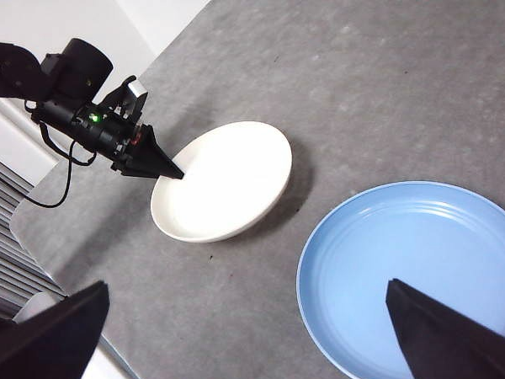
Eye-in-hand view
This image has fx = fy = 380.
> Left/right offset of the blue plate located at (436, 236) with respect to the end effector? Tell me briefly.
Looks like 17.6 centimeters to the right.
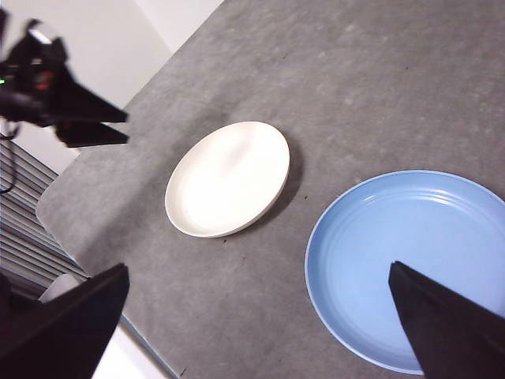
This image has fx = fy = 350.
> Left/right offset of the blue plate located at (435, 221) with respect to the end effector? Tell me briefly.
Looks like 17.7 centimeters to the right.
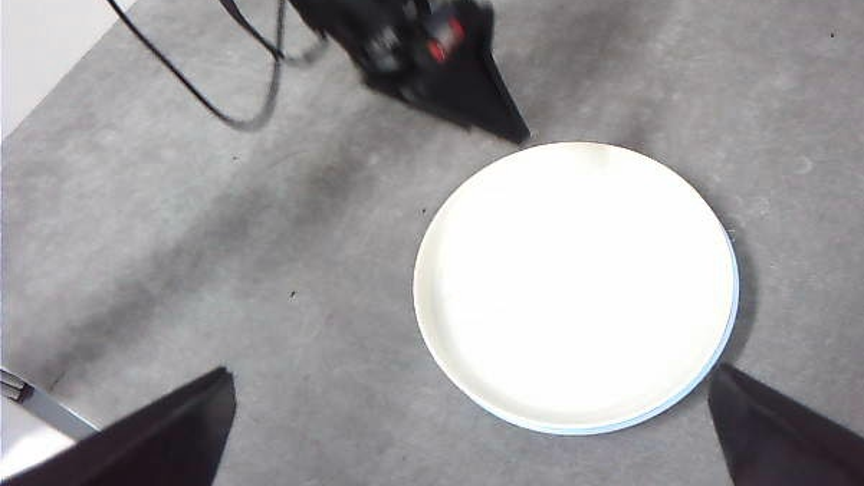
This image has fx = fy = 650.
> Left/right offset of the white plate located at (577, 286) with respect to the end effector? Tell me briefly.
Looks like 7.1 centimeters to the right.
